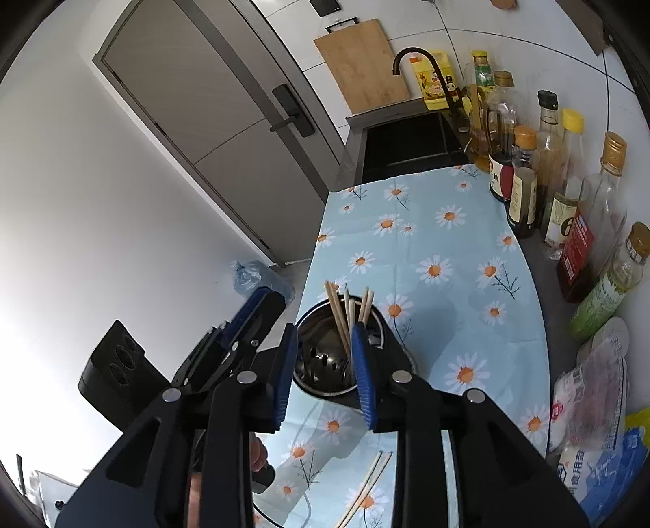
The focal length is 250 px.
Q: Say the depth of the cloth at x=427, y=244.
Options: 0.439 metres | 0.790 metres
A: 0.439 metres
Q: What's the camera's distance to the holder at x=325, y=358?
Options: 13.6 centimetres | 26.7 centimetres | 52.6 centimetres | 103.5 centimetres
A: 26.7 centimetres
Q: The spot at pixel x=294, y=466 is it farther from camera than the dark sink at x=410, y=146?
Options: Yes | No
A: No
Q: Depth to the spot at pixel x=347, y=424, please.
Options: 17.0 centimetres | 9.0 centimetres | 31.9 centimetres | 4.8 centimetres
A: 31.9 centimetres
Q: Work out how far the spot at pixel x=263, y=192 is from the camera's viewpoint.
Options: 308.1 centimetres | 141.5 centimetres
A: 141.5 centimetres
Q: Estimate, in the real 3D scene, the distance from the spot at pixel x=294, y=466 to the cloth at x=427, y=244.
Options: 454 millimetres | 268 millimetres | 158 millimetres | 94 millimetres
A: 454 millimetres
